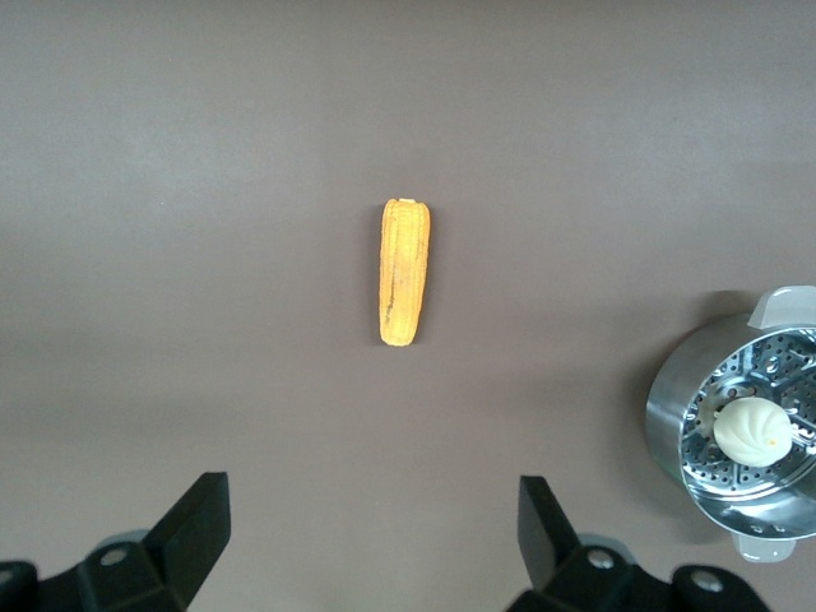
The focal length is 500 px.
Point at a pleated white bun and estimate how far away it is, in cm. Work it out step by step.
Location: (752, 430)
Opposite edges: (752, 397), (752, 467)
Size in pixels = 467 − 397 = 70 px
True size ≈ 7.9 cm
Distance from the camera = focal length × true size / size in pixels = 500 × 7.9 / 70 = 56.4 cm
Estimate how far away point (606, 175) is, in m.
0.534
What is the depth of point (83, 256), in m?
0.544
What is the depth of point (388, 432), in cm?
58.6
